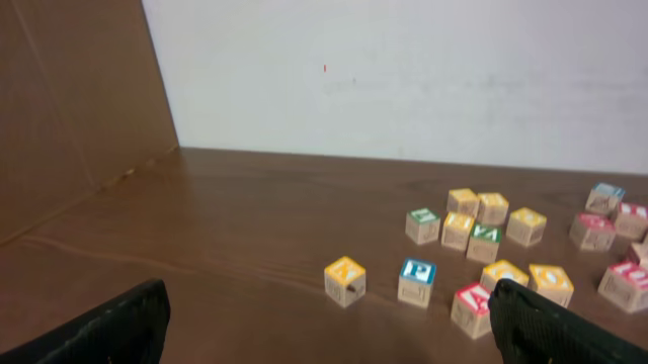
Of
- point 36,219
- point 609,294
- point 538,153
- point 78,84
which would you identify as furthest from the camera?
point 538,153

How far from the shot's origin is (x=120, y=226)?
1.508 ft

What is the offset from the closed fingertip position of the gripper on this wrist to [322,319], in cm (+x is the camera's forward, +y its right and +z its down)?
(21.2, -0.3, 9.4)

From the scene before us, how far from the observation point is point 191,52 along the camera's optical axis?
636 millimetres

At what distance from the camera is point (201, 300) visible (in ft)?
1.091

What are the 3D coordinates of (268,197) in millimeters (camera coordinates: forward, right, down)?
(516, -91, 24)

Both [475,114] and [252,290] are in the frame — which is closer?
[252,290]

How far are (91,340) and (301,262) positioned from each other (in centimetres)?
31.6

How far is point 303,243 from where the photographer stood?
1.349 ft

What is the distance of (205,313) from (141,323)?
0.261 meters

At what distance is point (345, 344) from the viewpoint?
0.926 feet

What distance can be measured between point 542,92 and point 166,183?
642 mm

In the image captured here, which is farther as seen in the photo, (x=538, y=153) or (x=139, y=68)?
(x=139, y=68)

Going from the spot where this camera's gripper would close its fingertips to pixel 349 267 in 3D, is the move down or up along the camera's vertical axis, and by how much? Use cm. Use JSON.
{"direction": "down", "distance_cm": 5.0}

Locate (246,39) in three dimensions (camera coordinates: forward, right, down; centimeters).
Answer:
(59.9, -14.7, -26.1)

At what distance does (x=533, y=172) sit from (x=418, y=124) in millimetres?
207

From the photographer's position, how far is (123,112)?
58.5cm

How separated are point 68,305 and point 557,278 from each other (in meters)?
0.478

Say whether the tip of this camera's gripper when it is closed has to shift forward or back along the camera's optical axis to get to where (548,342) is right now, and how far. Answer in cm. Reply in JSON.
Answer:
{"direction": "back", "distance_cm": 2.7}

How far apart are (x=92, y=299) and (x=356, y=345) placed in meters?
0.277

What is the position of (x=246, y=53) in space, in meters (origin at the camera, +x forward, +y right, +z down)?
(0.609, -0.149, -0.240)

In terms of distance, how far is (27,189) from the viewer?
45.0 centimetres

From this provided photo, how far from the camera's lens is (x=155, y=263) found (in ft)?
1.271

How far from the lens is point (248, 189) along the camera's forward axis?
0.544 m

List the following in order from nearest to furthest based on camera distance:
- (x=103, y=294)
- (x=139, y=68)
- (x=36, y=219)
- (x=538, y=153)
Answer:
1. (x=103, y=294)
2. (x=36, y=219)
3. (x=538, y=153)
4. (x=139, y=68)

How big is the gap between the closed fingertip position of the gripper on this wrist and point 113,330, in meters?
0.052

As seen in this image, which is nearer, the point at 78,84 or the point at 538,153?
the point at 78,84
